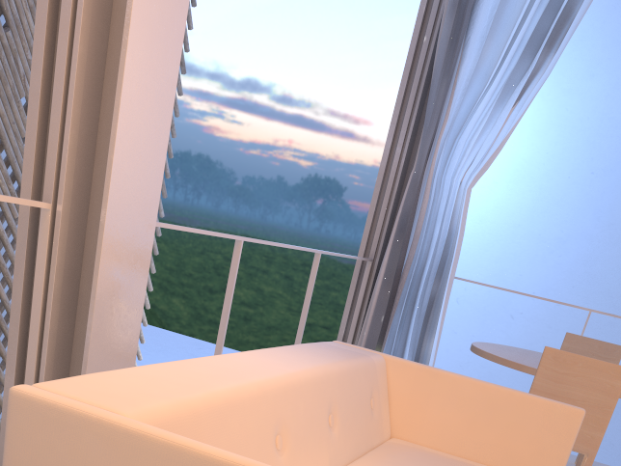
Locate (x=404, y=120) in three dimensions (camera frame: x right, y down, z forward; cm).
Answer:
(31, -34, 306)

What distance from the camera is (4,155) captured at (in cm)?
546

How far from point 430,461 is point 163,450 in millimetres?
819

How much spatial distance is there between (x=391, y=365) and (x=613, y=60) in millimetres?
7971

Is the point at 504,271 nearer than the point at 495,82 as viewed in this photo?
No

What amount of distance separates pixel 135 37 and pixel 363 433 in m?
0.68

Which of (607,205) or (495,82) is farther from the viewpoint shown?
(607,205)

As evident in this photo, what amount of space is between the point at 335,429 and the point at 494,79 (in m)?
1.98

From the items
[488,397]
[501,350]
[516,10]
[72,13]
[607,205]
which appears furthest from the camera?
[607,205]

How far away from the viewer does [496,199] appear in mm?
9136

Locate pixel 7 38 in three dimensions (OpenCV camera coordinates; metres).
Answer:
(-1.22, -0.72, 3.67)

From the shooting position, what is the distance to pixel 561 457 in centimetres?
145

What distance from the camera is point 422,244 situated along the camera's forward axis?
3.02 meters

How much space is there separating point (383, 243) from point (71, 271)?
1.83m

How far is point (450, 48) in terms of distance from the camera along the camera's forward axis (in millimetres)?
2898

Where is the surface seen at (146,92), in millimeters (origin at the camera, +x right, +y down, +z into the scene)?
(-245, -192, 1339)

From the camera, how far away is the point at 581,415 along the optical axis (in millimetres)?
1452

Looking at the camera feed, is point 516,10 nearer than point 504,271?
Yes

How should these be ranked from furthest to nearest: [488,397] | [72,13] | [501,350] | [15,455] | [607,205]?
[607,205], [501,350], [488,397], [72,13], [15,455]

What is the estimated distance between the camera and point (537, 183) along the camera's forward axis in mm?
9014

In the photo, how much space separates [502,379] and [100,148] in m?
8.10

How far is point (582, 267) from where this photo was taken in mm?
8781

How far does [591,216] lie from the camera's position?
8.81 m
